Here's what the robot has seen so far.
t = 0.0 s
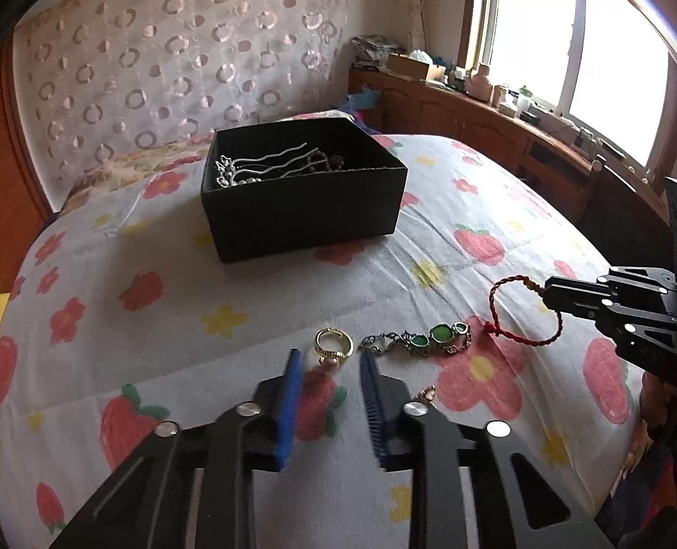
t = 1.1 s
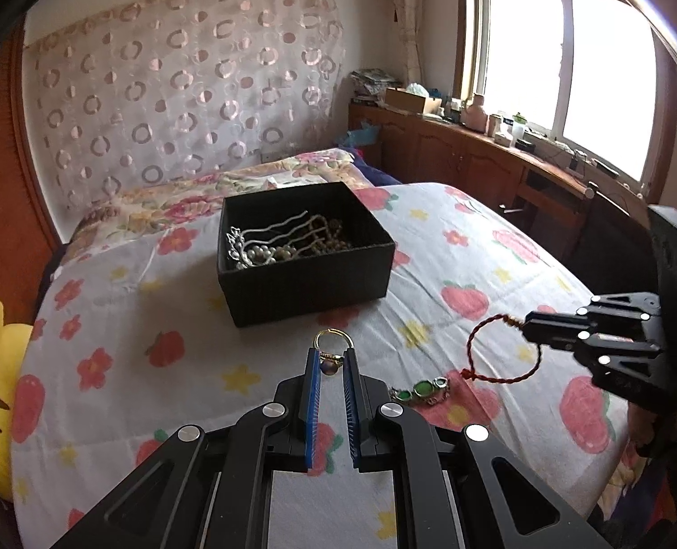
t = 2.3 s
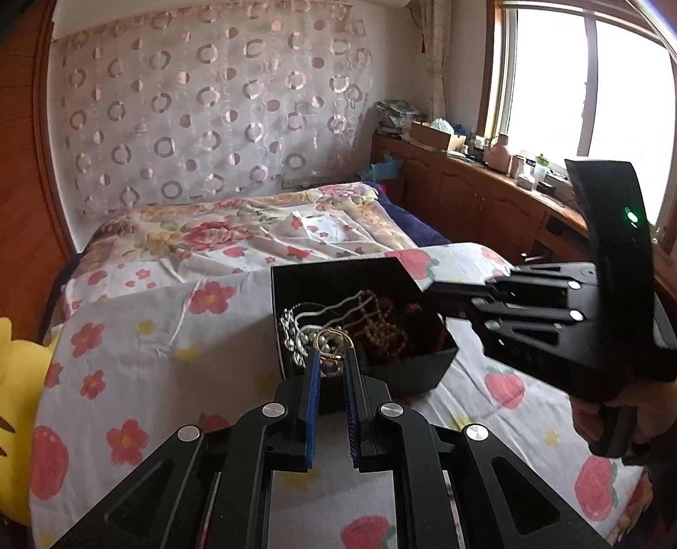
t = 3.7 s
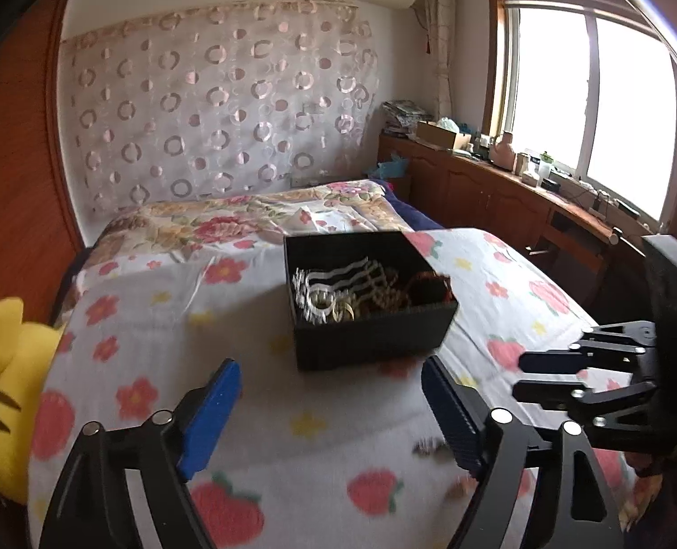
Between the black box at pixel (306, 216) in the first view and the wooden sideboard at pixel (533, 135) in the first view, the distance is 1304mm.
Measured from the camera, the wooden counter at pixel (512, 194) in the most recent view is 1174mm away.
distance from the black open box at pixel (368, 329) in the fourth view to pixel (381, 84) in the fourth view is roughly 2267mm
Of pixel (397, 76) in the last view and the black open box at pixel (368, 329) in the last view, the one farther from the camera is pixel (397, 76) in the last view.
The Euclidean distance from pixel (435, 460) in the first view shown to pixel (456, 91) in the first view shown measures 1857mm.
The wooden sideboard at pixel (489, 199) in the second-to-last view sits 1276mm from the camera.
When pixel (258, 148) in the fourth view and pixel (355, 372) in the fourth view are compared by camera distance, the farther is pixel (258, 148) in the fourth view.
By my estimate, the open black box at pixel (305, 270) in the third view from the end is 185mm from the camera.
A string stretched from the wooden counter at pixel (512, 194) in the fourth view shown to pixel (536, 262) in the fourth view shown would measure 454mm.
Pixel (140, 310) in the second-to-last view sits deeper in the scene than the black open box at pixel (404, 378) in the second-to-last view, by 76mm.
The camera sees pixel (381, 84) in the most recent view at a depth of 1802mm.
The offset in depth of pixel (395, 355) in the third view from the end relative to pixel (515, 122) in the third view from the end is -987mm.
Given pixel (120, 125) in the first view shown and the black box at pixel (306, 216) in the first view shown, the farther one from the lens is pixel (120, 125) in the first view shown.
